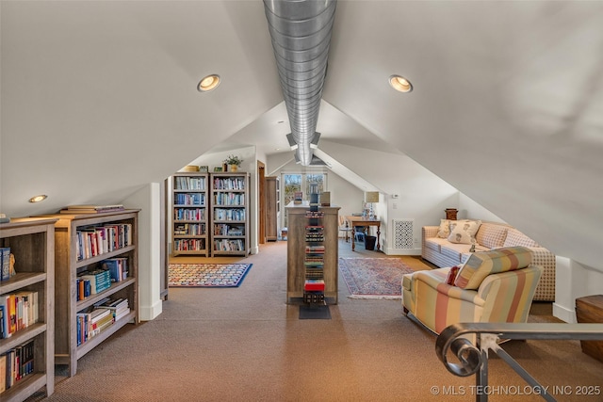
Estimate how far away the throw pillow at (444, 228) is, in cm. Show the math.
Endpoints: (446, 219), (441, 238)
Real size ≈ 37.6 cm
Size in the image = √((446 - 441)² + (238 - 219)²) = 20 px
Focal length ≈ 310 px
Distance = focal length · real size / size in the image = 310 · 37.6 / 20 = 582.8 cm
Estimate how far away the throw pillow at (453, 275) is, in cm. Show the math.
Endpoints: (455, 265), (449, 285)
Real size ≈ 19.0 cm
Size in the image = √((455 - 449)² + (285 - 265)²) = 21 px
Distance = focal length · real size / size in the image = 310 · 19.0 / 21 = 280.5 cm
